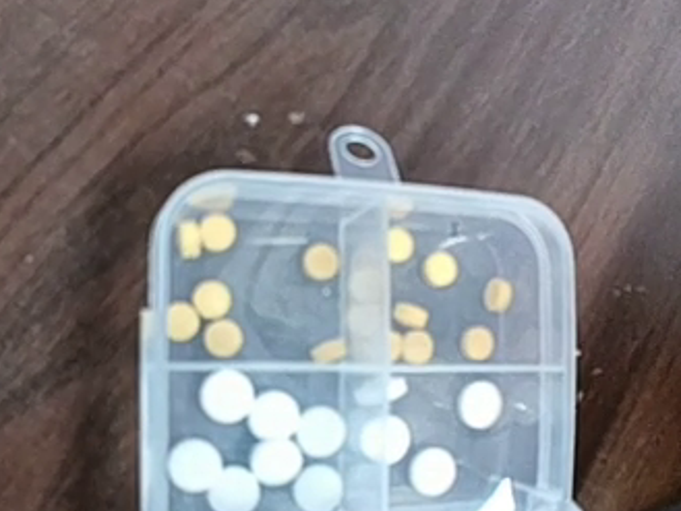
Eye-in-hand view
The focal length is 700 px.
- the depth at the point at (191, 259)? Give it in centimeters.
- The camera is 10.6 cm from the point at (191, 259).
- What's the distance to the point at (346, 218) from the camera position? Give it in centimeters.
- 10.8 cm, roughly.
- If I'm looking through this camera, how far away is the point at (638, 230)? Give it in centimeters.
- About 14.2 cm from the camera.
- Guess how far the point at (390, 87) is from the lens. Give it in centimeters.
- Roughly 12.7 cm.
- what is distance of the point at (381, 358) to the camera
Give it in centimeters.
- The point at (381, 358) sits about 10.6 cm away.
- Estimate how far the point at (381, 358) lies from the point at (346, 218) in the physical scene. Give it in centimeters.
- Estimated: 2.2 cm.
